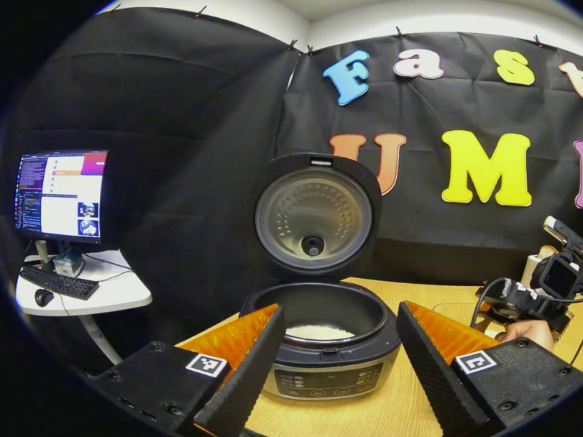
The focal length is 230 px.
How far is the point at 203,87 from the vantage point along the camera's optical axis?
74.7cm

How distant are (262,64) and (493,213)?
3.985 feet

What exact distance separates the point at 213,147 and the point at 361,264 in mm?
780

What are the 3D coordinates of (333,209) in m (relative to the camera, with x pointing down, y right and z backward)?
(-0.016, 0.066, -0.355)

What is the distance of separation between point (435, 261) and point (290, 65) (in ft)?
4.12

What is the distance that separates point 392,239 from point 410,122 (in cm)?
49.4

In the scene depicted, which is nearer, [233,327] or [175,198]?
[233,327]

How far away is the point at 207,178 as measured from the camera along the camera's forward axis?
87.0cm

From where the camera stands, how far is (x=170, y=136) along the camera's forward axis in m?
0.74

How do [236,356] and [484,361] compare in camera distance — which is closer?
[484,361]

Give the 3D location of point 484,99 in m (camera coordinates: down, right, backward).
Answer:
(-0.479, 0.636, -0.468)

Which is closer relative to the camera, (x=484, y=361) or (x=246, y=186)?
(x=484, y=361)

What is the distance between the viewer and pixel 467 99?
0.51 meters

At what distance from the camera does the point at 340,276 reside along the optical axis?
1.244 feet

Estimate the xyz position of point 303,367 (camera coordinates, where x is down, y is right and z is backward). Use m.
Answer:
(0.162, 0.001, -0.176)

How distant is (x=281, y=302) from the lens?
1.136ft

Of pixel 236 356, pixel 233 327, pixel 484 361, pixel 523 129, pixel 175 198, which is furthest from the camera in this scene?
pixel 175 198

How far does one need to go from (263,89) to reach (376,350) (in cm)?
114.5

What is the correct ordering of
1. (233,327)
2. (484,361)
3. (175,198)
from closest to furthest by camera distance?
(484,361) < (233,327) < (175,198)

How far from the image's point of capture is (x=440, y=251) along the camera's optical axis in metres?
0.63

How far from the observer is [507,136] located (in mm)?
438

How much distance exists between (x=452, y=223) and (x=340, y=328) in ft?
1.77

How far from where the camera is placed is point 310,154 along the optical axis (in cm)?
30.5
